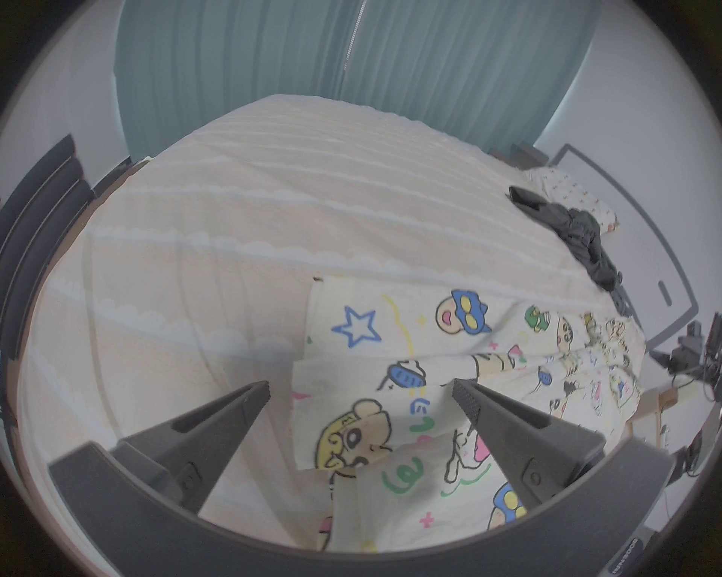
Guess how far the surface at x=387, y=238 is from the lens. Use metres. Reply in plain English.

Its depth is about 0.183 m.

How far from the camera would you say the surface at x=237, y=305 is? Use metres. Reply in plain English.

Maybe 0.112 m.

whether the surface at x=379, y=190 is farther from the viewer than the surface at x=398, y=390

yes

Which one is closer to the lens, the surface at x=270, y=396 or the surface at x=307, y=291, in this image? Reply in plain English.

The surface at x=270, y=396 is in front.

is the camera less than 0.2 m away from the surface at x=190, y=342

yes

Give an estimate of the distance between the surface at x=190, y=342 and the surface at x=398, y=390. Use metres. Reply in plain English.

That's roughly 0.120 m.

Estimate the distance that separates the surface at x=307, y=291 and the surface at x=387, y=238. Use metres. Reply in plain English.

Just about 0.095 m.

